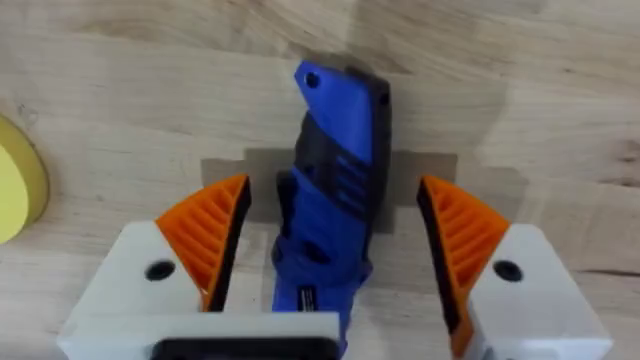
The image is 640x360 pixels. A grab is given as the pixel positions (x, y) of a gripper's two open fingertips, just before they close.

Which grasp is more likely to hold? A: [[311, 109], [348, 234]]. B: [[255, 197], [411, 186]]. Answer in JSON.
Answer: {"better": "B", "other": "too_narrow"}

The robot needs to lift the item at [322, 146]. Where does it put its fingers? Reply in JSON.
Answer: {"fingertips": [[261, 169], [400, 183]]}

